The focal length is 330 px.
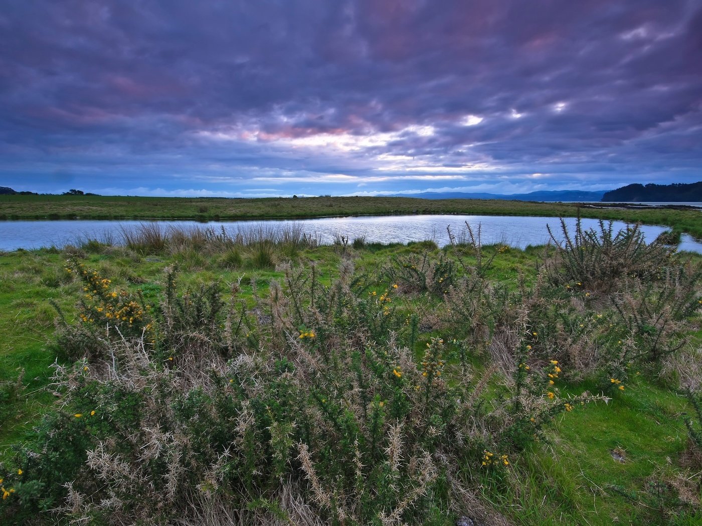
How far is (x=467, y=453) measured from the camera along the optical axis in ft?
7.67

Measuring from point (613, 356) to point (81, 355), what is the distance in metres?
5.56

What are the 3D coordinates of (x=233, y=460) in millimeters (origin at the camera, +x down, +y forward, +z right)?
(1195, 1973, -707)

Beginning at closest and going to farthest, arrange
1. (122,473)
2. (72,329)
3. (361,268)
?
(122,473), (72,329), (361,268)

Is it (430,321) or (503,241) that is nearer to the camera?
(430,321)

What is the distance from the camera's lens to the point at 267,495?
202cm

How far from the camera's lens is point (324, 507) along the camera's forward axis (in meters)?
1.91

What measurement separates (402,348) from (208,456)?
5.96 ft

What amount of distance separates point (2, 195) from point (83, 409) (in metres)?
109

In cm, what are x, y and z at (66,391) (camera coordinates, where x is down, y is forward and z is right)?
(113, 286, -249)

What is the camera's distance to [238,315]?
4.09 meters

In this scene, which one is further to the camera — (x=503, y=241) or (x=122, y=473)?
(x=503, y=241)

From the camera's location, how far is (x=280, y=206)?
55562 mm

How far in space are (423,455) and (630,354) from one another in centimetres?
270

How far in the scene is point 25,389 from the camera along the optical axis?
2957 millimetres

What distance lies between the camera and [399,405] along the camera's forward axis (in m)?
2.13

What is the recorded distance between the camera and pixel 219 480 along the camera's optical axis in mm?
1970

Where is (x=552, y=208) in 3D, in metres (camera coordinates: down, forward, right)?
(-9.67, 57.53, 35.47)

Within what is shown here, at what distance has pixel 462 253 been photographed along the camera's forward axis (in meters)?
12.7

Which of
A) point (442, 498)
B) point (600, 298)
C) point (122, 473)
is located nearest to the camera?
point (122, 473)

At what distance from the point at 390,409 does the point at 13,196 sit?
3993 inches

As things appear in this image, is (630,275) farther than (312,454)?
Yes

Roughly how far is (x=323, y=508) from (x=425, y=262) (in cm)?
480
